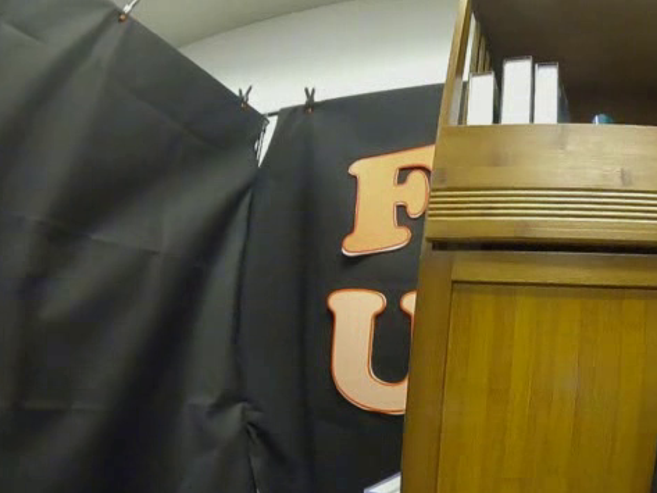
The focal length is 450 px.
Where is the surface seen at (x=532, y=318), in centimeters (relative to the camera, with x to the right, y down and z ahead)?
(17.3, 6.9, 34.5)

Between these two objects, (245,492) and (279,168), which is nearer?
(245,492)

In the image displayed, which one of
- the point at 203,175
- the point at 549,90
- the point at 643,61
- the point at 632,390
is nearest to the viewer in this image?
the point at 632,390

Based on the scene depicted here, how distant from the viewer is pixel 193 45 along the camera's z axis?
276.5 cm

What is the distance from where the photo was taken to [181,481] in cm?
86.4

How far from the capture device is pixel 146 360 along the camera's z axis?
91.4cm

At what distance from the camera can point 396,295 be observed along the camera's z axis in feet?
3.184

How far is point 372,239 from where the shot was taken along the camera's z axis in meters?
1.047

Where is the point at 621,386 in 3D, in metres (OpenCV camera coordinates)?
(0.236, 0.130, 0.289)

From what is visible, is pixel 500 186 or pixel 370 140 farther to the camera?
pixel 370 140

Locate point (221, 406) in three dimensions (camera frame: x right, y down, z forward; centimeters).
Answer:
(-28.2, 42.1, 100.7)

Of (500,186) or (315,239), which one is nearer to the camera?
(500,186)

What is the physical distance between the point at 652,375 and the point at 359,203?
883mm

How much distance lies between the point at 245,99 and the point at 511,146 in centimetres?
113.2

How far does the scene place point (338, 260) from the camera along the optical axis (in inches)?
42.86

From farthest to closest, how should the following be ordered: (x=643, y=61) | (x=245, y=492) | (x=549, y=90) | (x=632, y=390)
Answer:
(x=245, y=492), (x=643, y=61), (x=549, y=90), (x=632, y=390)

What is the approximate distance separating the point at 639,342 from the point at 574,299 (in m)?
0.073

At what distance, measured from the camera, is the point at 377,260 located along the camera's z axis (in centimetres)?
102.6

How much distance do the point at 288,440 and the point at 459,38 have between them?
103.0 cm

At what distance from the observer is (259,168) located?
133.3 centimetres

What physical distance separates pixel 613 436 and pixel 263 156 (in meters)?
1.261

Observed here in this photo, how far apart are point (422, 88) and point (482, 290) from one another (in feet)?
3.231

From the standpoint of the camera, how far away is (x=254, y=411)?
1.044 meters
